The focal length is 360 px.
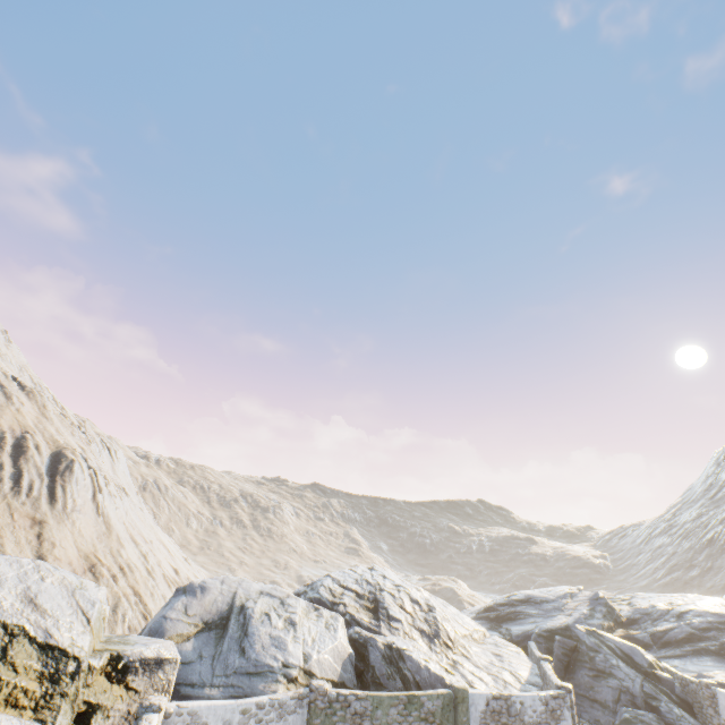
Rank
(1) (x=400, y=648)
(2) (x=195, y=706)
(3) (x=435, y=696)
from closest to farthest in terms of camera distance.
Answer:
(2) (x=195, y=706), (3) (x=435, y=696), (1) (x=400, y=648)

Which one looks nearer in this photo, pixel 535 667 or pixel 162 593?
pixel 535 667

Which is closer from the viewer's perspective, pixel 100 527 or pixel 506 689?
pixel 506 689

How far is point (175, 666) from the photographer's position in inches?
529

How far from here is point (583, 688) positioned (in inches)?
928

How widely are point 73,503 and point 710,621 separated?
54.8 metres

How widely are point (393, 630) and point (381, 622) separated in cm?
84

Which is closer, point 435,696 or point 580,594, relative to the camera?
point 435,696

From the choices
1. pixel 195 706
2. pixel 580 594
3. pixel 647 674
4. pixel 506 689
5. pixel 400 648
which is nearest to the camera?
pixel 195 706

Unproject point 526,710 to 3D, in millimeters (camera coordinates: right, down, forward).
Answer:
(7352, 15645, 16281)

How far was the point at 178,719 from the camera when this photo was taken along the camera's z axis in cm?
1169

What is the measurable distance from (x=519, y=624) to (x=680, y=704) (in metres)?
11.4

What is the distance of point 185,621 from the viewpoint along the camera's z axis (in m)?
17.0

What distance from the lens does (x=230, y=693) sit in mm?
13734

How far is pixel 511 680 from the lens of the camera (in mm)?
21297

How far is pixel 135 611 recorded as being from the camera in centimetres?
2759

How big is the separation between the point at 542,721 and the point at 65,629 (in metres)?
19.8

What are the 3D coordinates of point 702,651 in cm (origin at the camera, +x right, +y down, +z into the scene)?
(2571, 2186, 2738)

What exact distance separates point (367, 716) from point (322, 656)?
3067 mm

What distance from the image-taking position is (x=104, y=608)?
15.6 m

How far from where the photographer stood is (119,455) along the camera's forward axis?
70688 mm

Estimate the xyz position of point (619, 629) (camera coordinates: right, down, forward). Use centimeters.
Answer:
(2188, 2275, 3091)

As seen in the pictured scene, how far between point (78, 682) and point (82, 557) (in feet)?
76.3
